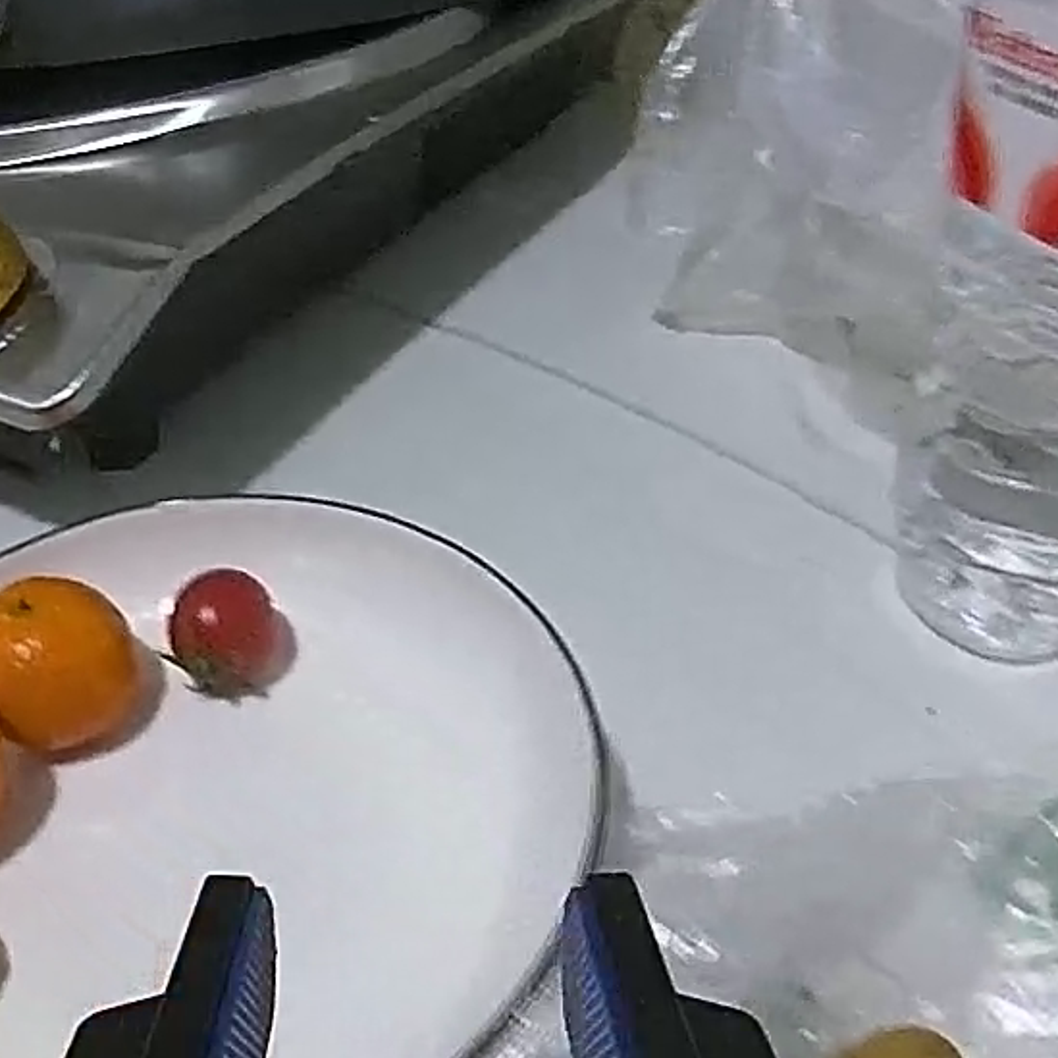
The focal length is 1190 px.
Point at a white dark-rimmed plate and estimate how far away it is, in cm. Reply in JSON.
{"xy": [471, 685], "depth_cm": 25.5}
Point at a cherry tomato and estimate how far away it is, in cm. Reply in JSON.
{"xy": [224, 627], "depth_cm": 26.5}
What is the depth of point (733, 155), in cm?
34.3
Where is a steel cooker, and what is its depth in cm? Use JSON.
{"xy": [124, 261], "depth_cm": 30.3}
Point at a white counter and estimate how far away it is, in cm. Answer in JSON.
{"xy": [625, 511], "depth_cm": 32.7}
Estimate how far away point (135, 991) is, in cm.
22.0
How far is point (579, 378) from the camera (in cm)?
37.9
